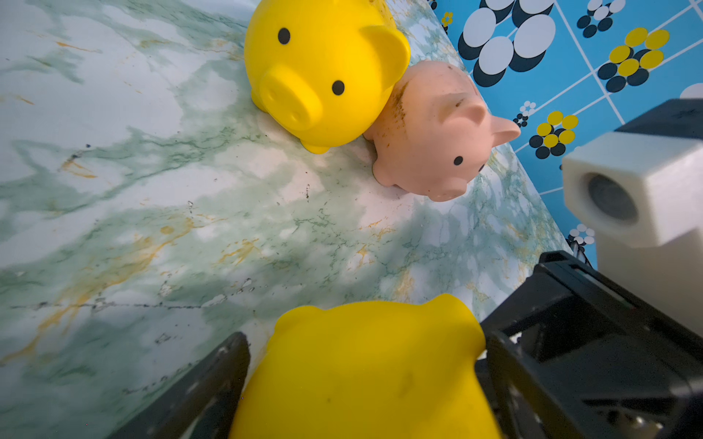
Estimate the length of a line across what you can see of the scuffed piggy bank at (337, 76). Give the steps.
Physical size ≈ 9.4 cm
Edges: (248, 76), (401, 76)
Size in pixels = 401 - 248 = 153 px
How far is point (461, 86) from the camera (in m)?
0.193
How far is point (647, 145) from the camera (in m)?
0.083
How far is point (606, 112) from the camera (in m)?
0.494
